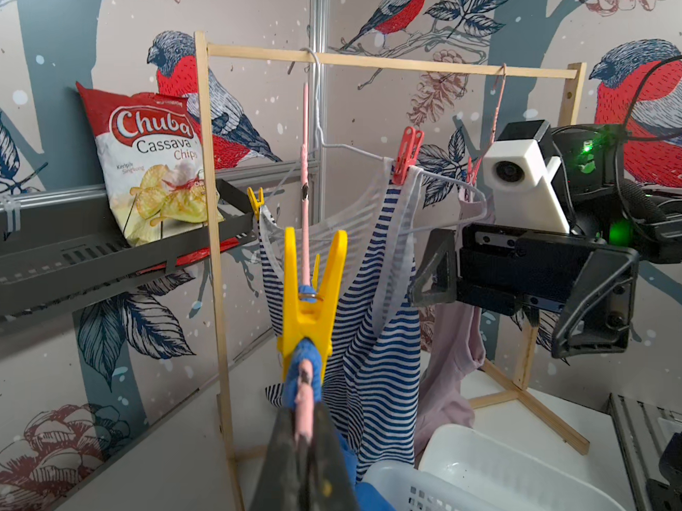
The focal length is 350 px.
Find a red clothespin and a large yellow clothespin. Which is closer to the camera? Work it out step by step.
Red clothespin: at (412, 140), depth ≈ 40.5 cm
Large yellow clothespin: at (304, 327), depth ≈ 10.7 cm
Depths: 10.7 < 40.5
Answer: large yellow clothespin
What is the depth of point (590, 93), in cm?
66.5
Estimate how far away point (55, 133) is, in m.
0.493
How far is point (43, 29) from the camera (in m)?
0.462
